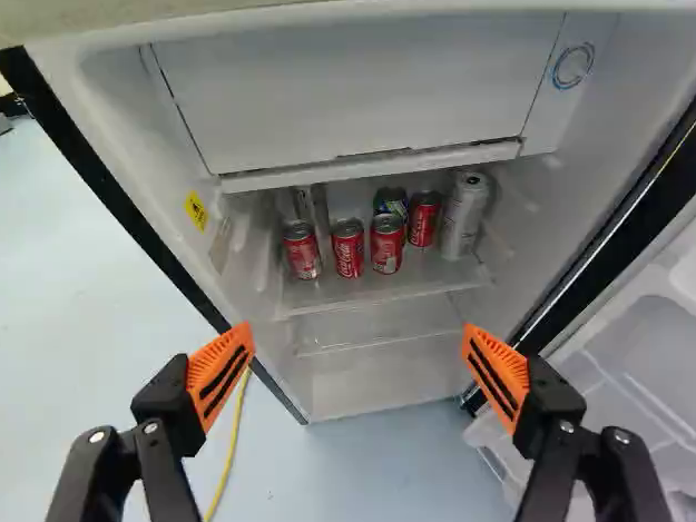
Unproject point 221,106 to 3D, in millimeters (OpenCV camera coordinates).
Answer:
(-105, -129, 230)

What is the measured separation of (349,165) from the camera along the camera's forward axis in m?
0.297

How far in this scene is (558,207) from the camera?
0.316m

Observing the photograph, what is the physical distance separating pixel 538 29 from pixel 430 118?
0.104 meters

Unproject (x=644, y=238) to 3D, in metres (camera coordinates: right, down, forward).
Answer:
(0.280, -0.021, 0.238)

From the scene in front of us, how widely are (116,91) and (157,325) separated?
93.2 cm

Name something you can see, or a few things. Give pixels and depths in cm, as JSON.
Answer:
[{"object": "open fridge", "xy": [369, 79], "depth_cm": 22.9}, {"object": "dark can", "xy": [390, 202], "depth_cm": 47.4}, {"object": "tall silver can", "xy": [467, 216], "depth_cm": 43.4}]

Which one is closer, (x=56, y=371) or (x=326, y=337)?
(x=326, y=337)

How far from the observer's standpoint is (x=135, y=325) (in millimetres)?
907

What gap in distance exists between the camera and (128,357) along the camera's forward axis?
2.703ft

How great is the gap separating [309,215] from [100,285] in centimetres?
105.2

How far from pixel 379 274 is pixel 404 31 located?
0.362 meters

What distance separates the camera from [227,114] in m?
0.235

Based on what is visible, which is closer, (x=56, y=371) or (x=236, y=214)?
(x=236, y=214)

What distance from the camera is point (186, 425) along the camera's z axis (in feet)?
0.370

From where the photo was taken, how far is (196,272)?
25.8 centimetres

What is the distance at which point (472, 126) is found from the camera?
275mm

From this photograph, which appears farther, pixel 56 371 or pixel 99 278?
pixel 99 278
